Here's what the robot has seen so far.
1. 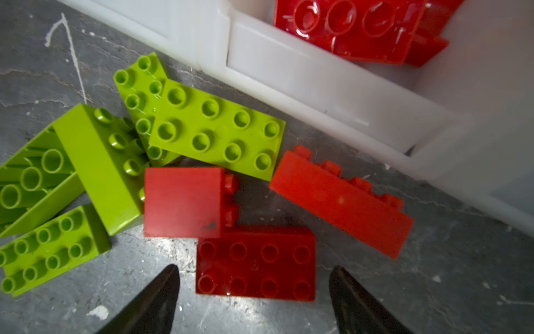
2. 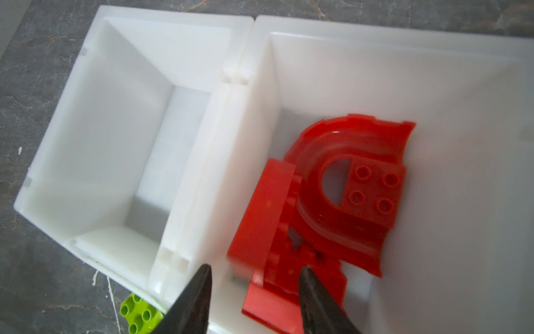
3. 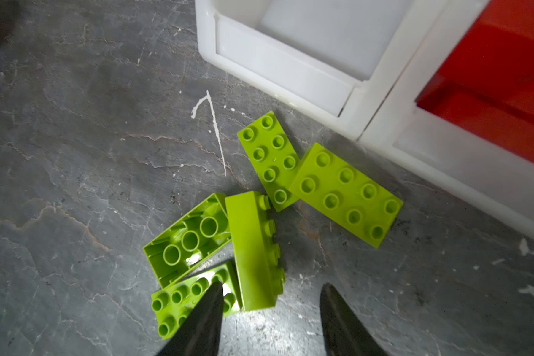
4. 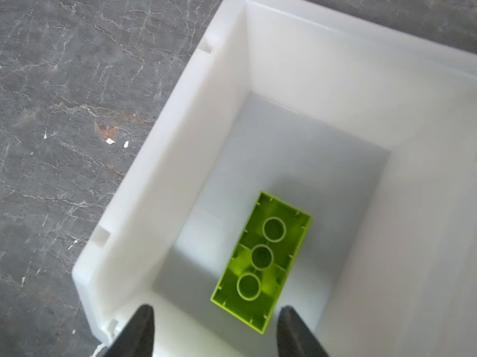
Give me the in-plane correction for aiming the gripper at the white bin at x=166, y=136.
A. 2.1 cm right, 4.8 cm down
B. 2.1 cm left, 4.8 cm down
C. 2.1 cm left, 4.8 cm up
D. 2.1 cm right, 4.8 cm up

C

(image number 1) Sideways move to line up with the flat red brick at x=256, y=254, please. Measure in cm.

0.1 cm right

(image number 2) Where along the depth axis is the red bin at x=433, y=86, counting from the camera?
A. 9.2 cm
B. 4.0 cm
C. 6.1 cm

A

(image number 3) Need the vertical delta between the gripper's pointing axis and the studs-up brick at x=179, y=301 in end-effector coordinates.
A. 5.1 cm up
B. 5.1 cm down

B

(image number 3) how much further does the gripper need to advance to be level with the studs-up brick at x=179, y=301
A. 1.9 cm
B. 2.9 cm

B

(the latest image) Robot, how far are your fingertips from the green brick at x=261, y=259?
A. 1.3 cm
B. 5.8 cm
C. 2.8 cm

B

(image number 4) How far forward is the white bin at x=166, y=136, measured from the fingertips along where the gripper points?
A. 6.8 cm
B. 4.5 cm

B

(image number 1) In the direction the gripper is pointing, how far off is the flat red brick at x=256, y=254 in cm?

0.6 cm

